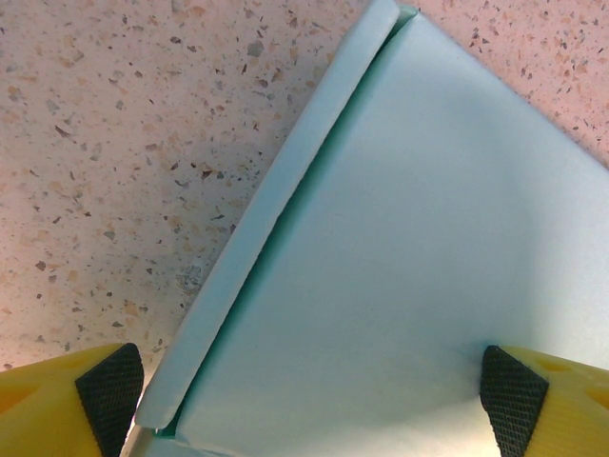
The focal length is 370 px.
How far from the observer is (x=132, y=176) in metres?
0.105

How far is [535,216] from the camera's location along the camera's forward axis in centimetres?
9.5

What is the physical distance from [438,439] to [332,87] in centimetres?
9.4

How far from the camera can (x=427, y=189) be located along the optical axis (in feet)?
0.290

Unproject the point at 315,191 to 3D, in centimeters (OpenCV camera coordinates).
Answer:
(0.2, -0.8, 8.0)

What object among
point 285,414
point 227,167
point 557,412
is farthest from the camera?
point 227,167

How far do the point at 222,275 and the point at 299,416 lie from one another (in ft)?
0.135

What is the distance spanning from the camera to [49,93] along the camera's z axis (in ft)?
0.322

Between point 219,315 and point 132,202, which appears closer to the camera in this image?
point 219,315

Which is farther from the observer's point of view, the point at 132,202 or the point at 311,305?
the point at 132,202

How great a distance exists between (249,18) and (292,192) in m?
0.064

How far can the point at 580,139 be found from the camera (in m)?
0.139

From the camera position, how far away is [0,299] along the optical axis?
0.101 m

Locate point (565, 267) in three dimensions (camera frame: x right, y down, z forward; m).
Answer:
(0.071, 0.011, 0.099)

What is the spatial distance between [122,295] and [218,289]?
0.049 m

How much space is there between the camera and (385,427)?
0.095 metres

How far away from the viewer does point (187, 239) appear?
111 mm
